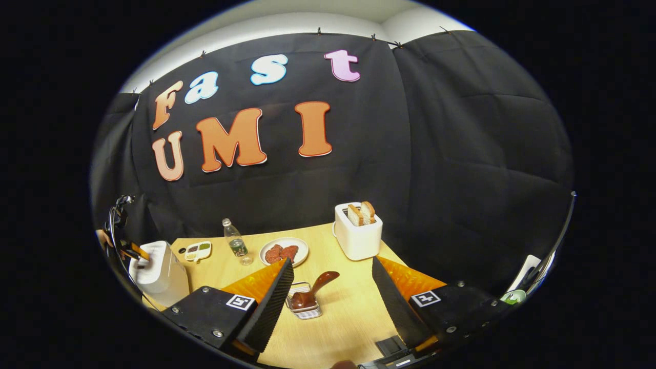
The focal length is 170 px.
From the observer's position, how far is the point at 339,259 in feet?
1.766

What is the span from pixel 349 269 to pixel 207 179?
0.792m

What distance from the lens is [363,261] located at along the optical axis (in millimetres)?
512

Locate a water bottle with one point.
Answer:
[234, 246]

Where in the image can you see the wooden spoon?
(322,283)

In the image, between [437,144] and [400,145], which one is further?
[400,145]

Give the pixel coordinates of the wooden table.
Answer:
(339, 318)

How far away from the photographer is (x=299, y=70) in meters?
0.615

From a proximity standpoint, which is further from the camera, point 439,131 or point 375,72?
point 375,72

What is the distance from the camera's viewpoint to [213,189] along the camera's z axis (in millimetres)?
690

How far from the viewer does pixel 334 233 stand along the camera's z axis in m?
0.696

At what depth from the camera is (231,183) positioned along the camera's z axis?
0.705 metres

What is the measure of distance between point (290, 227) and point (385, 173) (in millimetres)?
603

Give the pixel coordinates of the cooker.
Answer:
(156,266)

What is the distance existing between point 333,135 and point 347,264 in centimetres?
63.3

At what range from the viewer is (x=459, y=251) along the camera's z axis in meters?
0.511

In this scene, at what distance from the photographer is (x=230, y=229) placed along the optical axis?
477 mm

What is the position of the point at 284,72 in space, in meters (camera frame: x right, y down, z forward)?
(-0.225, -0.646, 0.601)

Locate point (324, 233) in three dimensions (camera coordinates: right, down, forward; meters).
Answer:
(-0.024, 0.239, 0.715)

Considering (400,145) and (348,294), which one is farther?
(400,145)

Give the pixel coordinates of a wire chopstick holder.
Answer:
(303, 307)

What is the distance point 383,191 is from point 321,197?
13.57 inches
